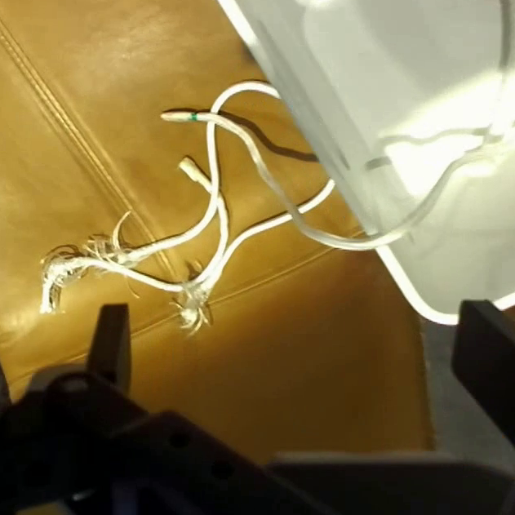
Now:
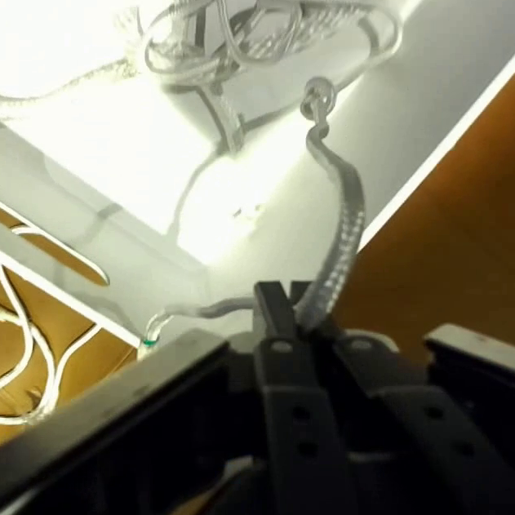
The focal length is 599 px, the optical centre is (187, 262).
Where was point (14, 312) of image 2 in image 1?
[207, 176]
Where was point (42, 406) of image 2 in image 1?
[199, 280]
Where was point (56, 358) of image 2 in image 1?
[231, 237]
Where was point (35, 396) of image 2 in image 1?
[194, 269]
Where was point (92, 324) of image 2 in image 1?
[282, 212]
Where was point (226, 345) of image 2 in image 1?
on the gripper
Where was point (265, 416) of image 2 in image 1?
on the gripper
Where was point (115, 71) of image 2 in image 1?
out of view
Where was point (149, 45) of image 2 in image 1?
out of view
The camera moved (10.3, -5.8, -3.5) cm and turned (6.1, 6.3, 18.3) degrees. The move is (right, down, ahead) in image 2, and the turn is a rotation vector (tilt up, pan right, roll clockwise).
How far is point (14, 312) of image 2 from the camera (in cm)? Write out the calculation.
Same point in image 1: (207, 176)
Lens distortion: small
With the camera's turn undone = (207, 176) rotated by (-6.1, -6.3, -18.3) degrees = (124, 248)
Parallax in x = 124 − 14 = 110 px
Pixels from centre = 124 − 187 = -63 px
Depth = (focal length × move right − pixels from centre × move ahead) ÷ parallax = (599 × 10.3 − (-63) × (-3.5)) ÷ 110 = (6169.7 − 220.5) ÷ 110 = 5949.2 ÷ 110 = 54.1 cm
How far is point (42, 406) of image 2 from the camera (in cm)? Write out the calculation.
Same point in image 1: (199, 280)
Lens distortion: small
With the camera's turn undone = (199, 280) rotated by (-6.1, -6.3, -18.3) degrees = (149, 349)
Parallax in x = 149 − 42 = 107 px
Pixels from centre = 149 − 187 = -38 px
Depth = (focal length × move right − pixels from centre × move ahead) ÷ parallax = (599 × 10.3 − (-38) × (-3.5)) ÷ 107 = (6169.7 − 133) ÷ 107 = 6036.7 ÷ 107 = 56.4 cm
